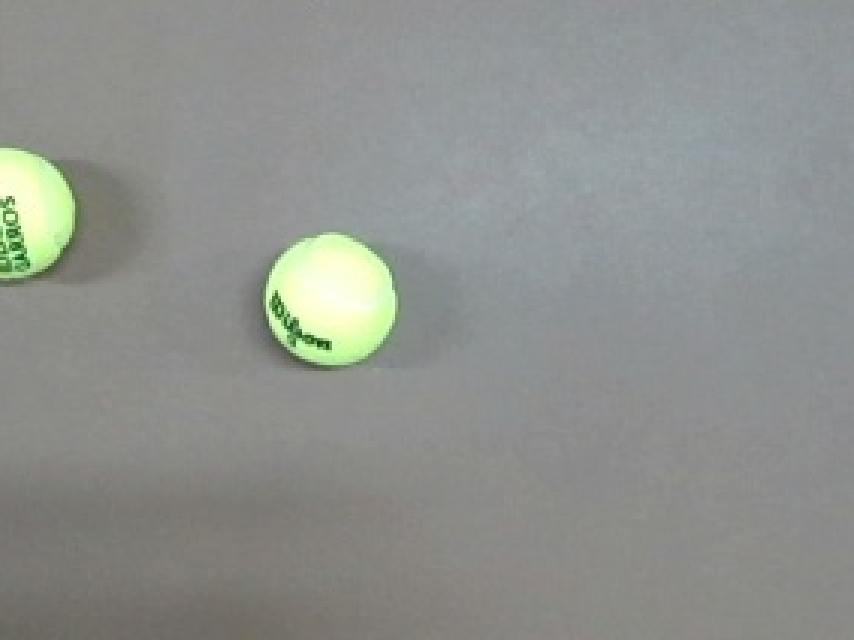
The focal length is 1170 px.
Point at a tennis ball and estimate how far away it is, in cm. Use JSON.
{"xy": [7, 212], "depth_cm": 58.1}
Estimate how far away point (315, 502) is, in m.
0.642
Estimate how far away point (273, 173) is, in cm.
63.9
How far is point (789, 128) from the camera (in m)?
0.632
